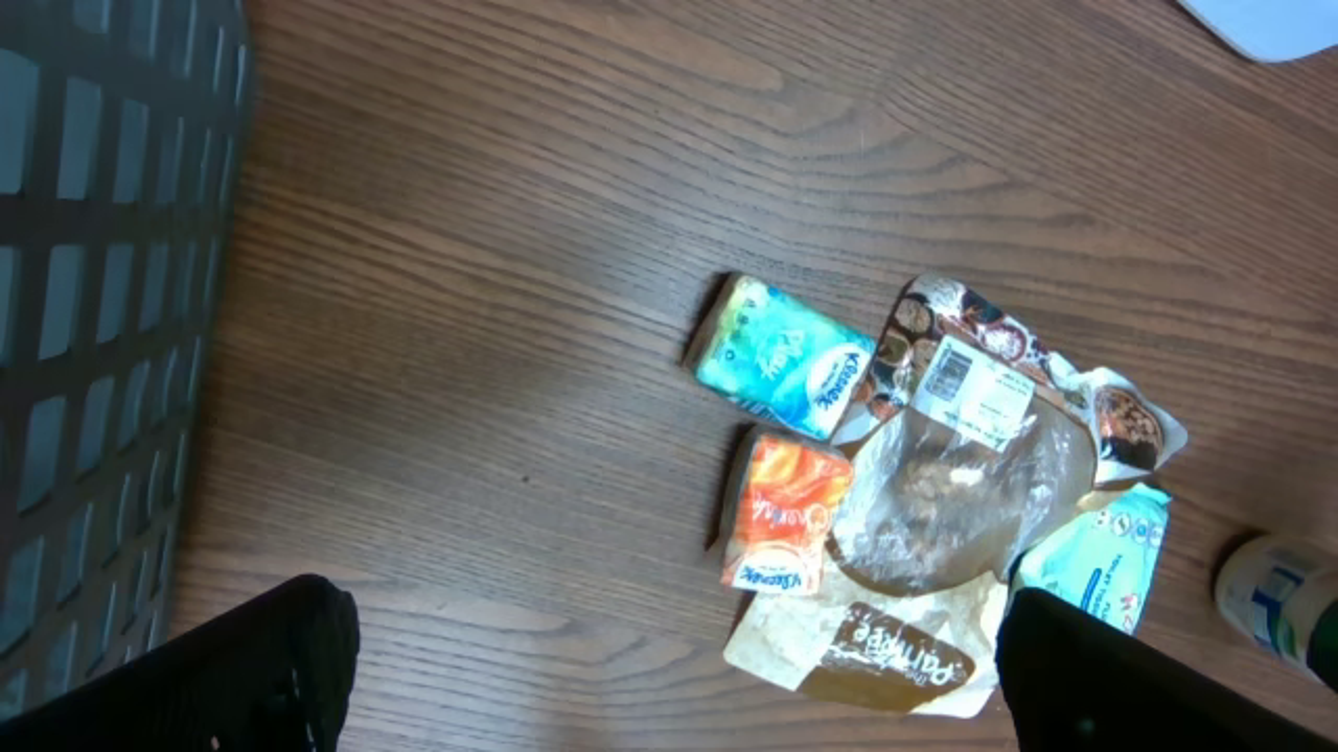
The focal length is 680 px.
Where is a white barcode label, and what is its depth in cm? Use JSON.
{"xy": [973, 395], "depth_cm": 32.6}
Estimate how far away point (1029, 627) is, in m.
0.089
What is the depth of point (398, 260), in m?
0.296
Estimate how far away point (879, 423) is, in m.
0.342
